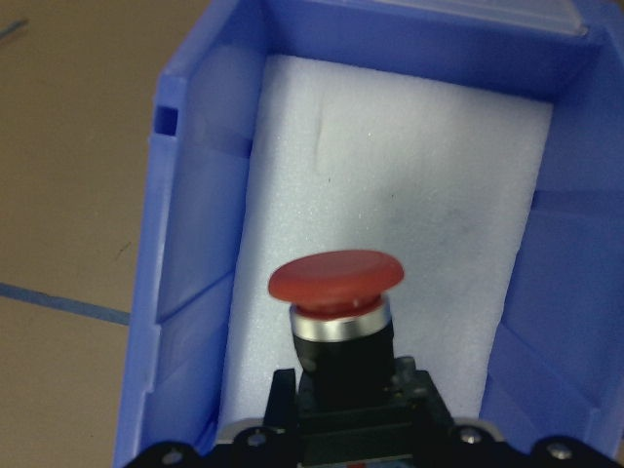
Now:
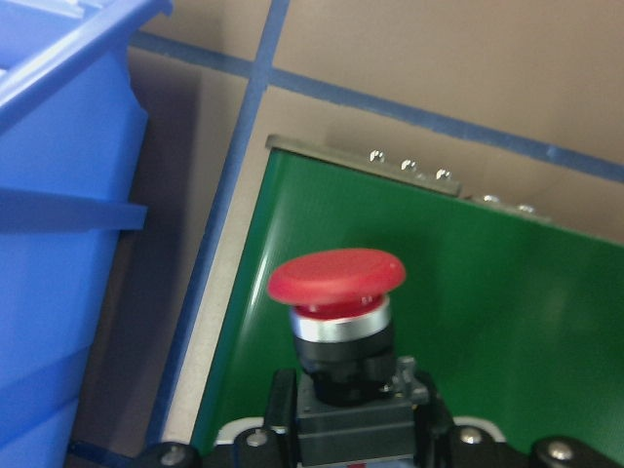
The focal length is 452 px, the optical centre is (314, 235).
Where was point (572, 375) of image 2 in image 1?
out of view
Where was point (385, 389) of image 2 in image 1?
moved
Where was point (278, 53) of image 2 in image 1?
out of view
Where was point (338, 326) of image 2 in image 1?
moved
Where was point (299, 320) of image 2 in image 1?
moved
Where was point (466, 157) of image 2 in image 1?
out of view
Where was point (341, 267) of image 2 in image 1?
moved
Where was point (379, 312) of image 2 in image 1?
moved
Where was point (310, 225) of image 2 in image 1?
out of view
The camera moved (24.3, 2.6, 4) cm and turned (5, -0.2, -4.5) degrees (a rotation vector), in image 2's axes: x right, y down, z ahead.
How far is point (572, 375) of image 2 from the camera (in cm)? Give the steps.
In image 1: out of view, so can't triangulate
Depth ≈ 18.1 cm
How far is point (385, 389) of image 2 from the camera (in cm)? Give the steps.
In image 1: it moved, so can't triangulate
Depth ≈ 13.5 cm
